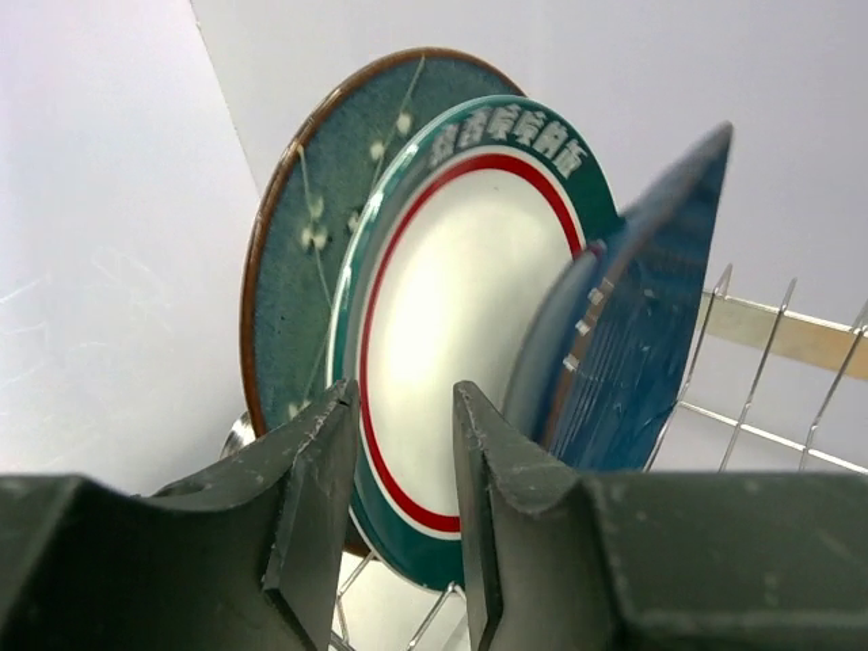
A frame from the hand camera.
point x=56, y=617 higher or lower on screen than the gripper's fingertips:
lower
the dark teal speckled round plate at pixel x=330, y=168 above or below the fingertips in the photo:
above
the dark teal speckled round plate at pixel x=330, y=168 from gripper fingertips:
3.1 inches
